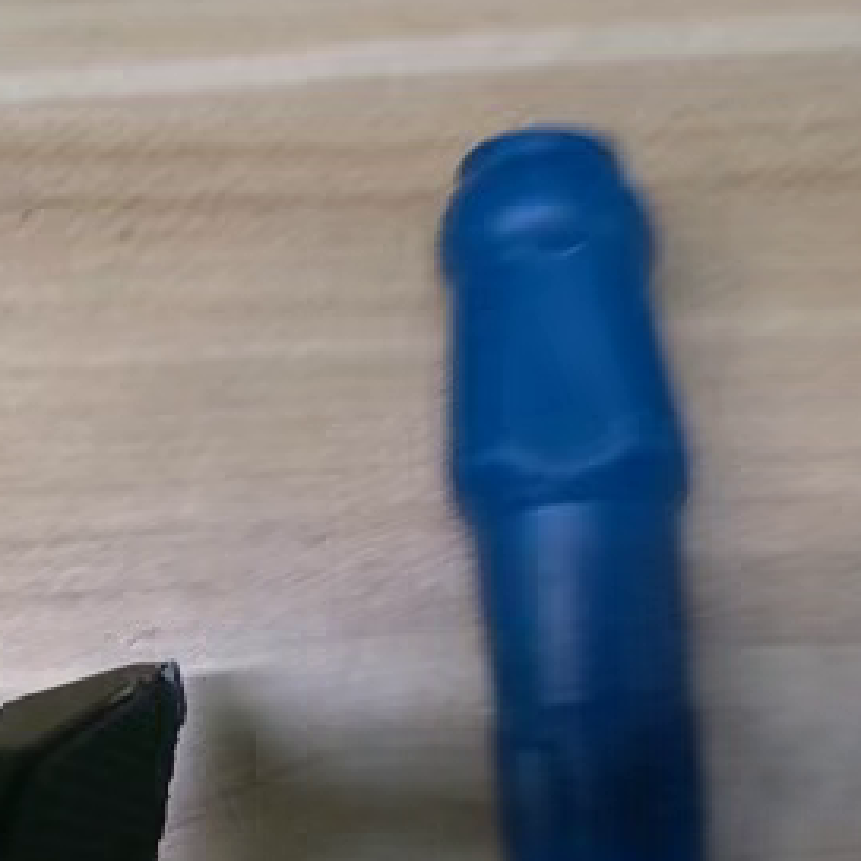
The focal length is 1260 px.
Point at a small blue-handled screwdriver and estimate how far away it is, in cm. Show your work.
Location: (580, 773)
Endpoints: (494, 745), (695, 724)
Apparent size = √((695 - 494)² + (745 - 724)²) = 202 px
True size ≈ 1.7 cm
Distance from the camera = focal length × true size / apparent size = 1260 × 1.7 / 202 = 10.6 cm
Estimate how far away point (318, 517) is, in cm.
11.8
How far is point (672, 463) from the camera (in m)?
0.103
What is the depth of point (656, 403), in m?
0.103
